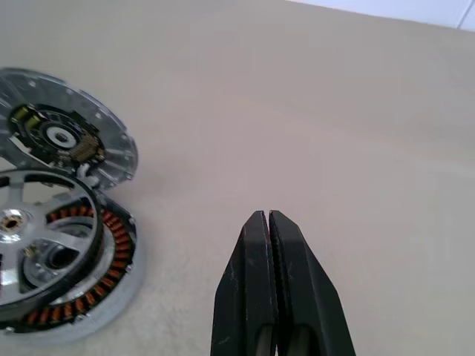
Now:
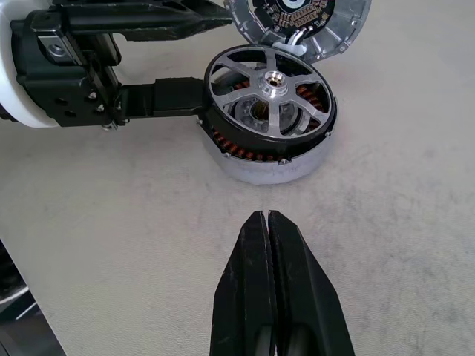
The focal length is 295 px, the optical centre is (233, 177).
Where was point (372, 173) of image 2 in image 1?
[191, 286]
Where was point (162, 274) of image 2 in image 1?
out of view
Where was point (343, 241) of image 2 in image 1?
out of view
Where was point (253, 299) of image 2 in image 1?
on the gripper
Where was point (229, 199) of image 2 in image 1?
out of view
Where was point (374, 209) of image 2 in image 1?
[195, 329]
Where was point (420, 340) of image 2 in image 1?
out of view
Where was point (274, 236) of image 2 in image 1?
on the gripper
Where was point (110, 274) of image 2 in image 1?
out of view
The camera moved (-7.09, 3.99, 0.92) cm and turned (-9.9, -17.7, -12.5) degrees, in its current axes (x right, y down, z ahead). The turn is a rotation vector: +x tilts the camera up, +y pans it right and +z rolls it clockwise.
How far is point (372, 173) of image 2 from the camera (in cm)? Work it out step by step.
Match in image 1: (191, 286)
Lens distortion: small
With the camera's turn undone = (191, 286) rotated by (9.9, 17.7, 12.5) degrees = (266, 229)
Disparity in x = 266 - 372 = -106 px
Pixels from centre = 266 - 233 = 33 px
Depth = (focal length * move right - pixels from centre * move ahead) / disparity = (295 * (-7.09) - 33 * 0.92) / (-106) = (-2091.55 - 30.36) / (-106) = -2121.91 / (-106) = 20.0 cm
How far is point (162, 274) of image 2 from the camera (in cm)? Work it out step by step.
Match in image 1: out of view, so can't triangulate
Depth by eye: about 16.9 cm
